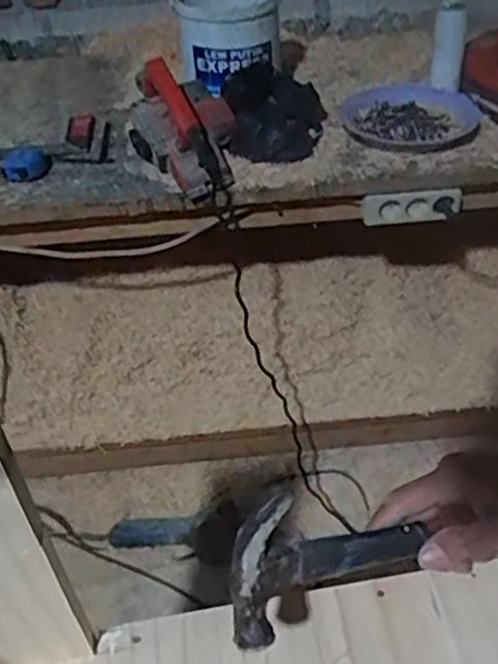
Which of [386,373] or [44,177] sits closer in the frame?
[44,177]

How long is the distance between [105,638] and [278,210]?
2.440 ft

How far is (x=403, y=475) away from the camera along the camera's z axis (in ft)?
5.220

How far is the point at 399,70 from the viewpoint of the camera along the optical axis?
137.0 cm

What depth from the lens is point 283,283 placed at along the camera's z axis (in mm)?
1507

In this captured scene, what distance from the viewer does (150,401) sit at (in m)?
1.510

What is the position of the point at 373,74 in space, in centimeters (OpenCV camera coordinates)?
(23.8, -49.0, 135.4)

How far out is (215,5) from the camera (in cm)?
119.2

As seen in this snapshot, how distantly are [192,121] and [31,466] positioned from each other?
2.619 feet

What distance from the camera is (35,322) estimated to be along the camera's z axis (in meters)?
1.486

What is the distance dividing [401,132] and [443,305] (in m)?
0.548

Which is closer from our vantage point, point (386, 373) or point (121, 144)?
point (121, 144)

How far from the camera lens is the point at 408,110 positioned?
120.3 centimetres

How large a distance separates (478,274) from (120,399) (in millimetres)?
851

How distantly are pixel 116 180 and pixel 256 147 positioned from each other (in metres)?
0.227

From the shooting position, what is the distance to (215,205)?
1.120m

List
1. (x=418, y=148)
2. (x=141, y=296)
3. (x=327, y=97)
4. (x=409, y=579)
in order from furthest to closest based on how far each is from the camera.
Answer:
(x=141, y=296) → (x=327, y=97) → (x=418, y=148) → (x=409, y=579)

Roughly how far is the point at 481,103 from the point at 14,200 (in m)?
0.801

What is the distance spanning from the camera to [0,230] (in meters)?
1.124

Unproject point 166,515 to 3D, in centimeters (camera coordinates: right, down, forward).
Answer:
(-18.2, 40.5, 157.6)

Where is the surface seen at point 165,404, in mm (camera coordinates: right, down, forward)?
(-176, 153, 1514)

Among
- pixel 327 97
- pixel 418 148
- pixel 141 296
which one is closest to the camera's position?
pixel 418 148

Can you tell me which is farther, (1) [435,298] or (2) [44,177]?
(1) [435,298]
